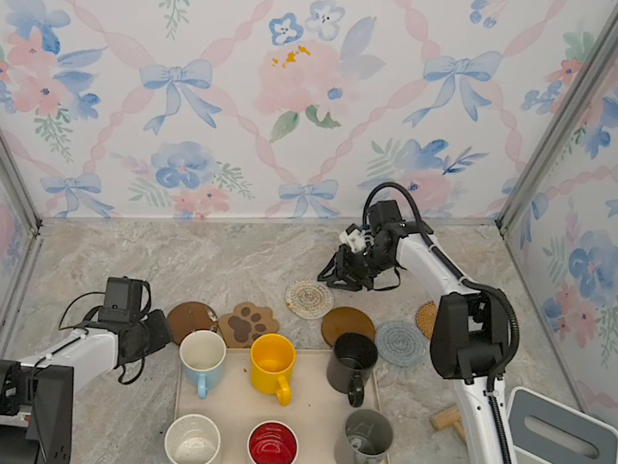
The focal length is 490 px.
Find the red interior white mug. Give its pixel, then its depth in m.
(273, 446), 0.866 m
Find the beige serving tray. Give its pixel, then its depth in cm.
(237, 402), 94.0 cm
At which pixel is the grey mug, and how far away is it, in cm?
(363, 437), 87.2 cm
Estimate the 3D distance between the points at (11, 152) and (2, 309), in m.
0.354
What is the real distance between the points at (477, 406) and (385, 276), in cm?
46.3
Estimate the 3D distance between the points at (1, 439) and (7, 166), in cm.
79.2
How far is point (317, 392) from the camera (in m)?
0.939
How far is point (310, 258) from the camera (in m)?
1.161
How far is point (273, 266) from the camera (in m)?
1.145
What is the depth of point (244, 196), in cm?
121.5
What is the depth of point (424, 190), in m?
1.200
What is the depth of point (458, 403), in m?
0.716
